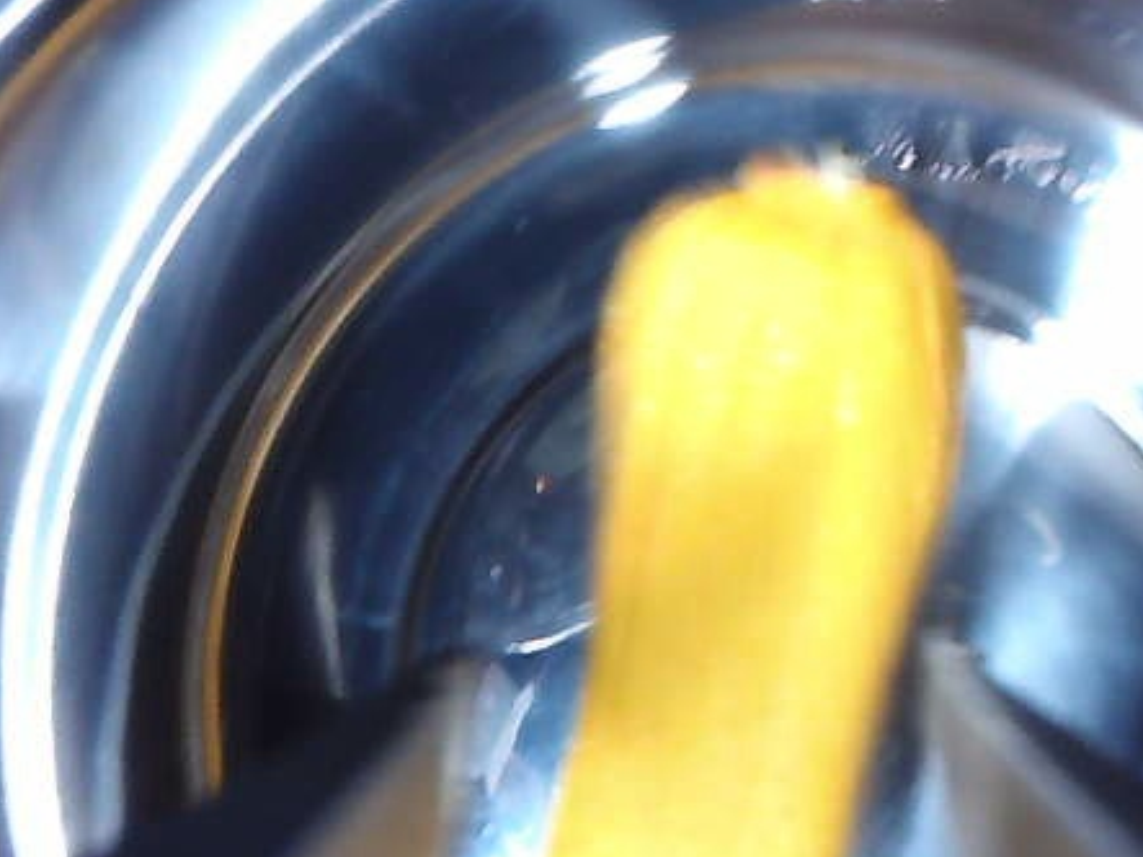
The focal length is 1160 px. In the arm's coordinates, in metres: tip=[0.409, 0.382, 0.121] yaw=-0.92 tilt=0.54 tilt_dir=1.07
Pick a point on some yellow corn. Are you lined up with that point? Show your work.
Yellow corn: at (762, 582)
Where the gripper would land: (728, 726)
Error right in the image ≈ 0.004 m
Error up in the image ≈ 0.016 m
Image right, in the arm's axes = (cos(yaw), sin(yaw)) = (cos(-0.92), sin(-0.92)) = (0.606, -0.796)
Image up, in the arm's axes = (-sin(yaw), cos(yaw)) = (0.796, 0.606)
Move = error right * image right + error up * image up = 0.004 * (0.606, -0.796) + 0.016 * (0.796, 0.606) = (0.015, 0.007) m
New position = tip + move = (0.409, 0.382) + (0.015, 0.007) = (0.424, 0.389) m
Length of the move = sqrt(0.015^2 + 0.007^2) = 0.017 m
Lined up (within 0.02 m)? 0.017 < 0.02, so yes
